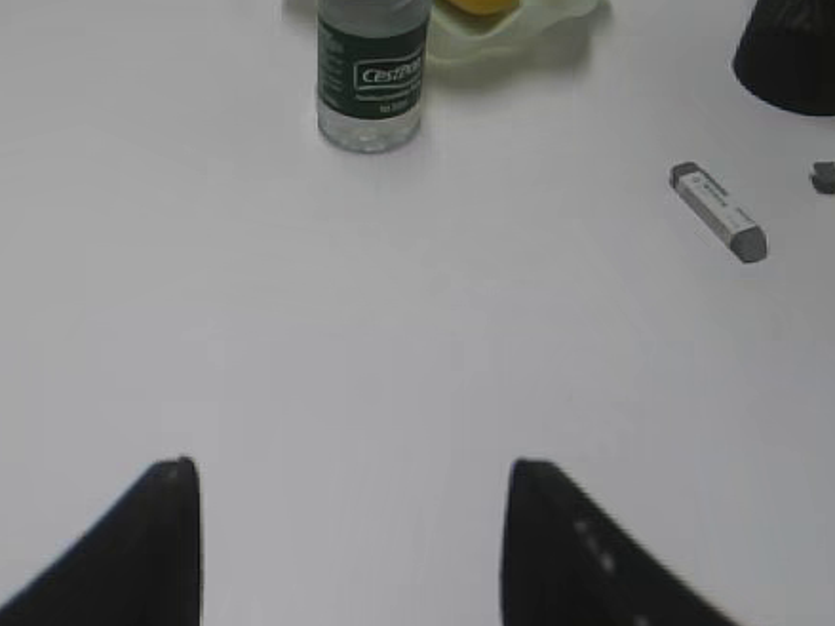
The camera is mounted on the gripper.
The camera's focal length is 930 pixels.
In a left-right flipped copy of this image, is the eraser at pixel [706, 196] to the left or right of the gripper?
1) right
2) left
2

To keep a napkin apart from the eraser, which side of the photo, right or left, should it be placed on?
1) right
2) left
2

